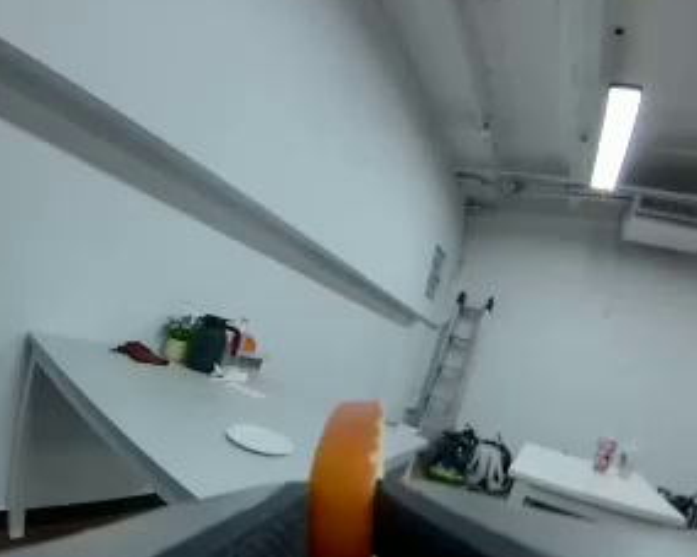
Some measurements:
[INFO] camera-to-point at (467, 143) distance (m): 3.30
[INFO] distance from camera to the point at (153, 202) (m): 1.24
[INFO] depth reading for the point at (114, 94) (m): 0.92
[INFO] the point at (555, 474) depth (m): 1.13
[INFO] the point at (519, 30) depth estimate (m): 2.14
